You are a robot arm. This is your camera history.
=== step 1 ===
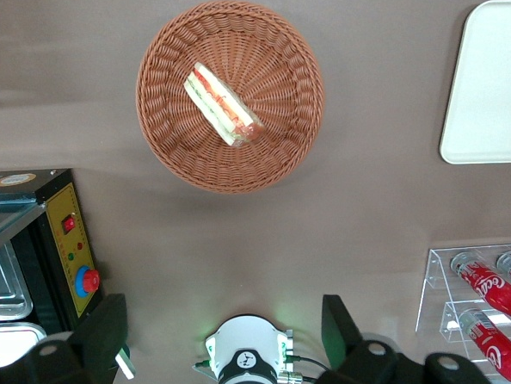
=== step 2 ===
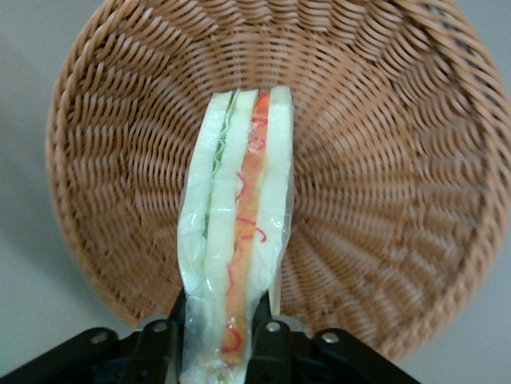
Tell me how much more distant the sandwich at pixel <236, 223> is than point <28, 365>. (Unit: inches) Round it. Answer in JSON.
{"value_in": 2}
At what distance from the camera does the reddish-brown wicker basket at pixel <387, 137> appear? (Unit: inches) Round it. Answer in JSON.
{"value_in": 9}
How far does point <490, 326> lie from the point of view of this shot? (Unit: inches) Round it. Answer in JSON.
{"value_in": 11}
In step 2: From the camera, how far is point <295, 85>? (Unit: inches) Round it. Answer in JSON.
{"value_in": 9}
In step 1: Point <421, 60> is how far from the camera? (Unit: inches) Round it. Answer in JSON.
{"value_in": 22}
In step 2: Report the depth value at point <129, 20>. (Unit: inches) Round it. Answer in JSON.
{"value_in": 8}
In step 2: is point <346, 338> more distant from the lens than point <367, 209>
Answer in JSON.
{"value": false}
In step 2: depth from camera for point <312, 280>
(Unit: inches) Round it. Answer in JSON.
{"value_in": 11}
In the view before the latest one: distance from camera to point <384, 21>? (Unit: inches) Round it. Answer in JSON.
{"value_in": 21}
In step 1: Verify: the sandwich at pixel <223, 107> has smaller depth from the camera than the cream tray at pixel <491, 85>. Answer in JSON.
{"value": true}
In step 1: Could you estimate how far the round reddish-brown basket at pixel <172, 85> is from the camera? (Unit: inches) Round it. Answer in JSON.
{"value_in": 21}
